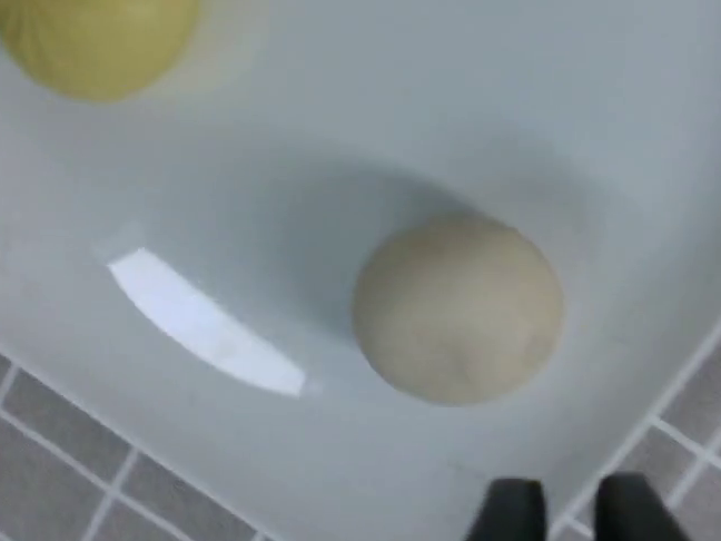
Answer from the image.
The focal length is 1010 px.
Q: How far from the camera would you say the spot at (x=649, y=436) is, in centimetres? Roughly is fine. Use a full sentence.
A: From the lens, the spot at (x=649, y=436) is about 27cm away.
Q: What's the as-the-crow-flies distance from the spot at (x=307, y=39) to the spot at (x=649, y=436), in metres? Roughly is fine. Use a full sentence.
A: The spot at (x=307, y=39) and the spot at (x=649, y=436) are 0.14m apart.
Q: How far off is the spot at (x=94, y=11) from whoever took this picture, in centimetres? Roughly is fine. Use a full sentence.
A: The z-distance from the camera to the spot at (x=94, y=11) is 26cm.
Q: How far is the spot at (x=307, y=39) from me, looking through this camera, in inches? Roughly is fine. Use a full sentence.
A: The estimated depth of the spot at (x=307, y=39) from the camera is 11in.
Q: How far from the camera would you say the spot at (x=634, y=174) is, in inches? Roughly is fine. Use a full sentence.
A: The estimated depth of the spot at (x=634, y=174) from the camera is 10in.
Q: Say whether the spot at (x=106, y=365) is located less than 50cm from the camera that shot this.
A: Yes.
